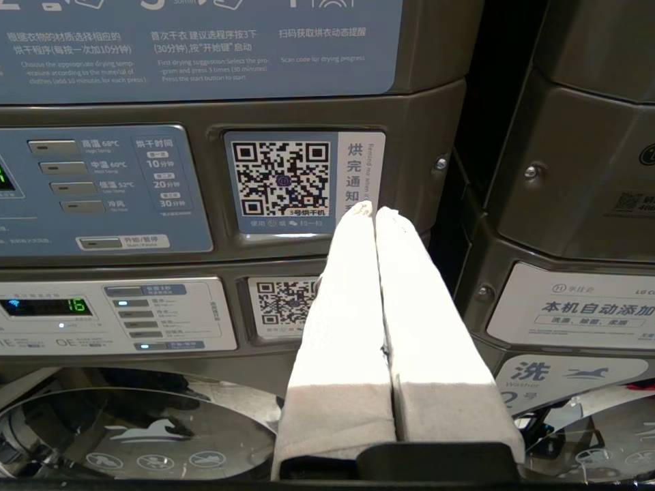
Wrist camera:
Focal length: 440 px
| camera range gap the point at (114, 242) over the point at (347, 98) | 6.6 cm |
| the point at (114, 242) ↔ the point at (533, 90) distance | 30.8 cm |
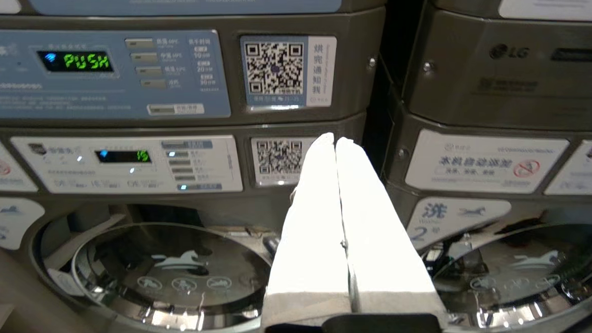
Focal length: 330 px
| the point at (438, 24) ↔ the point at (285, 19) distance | 16.4 cm |
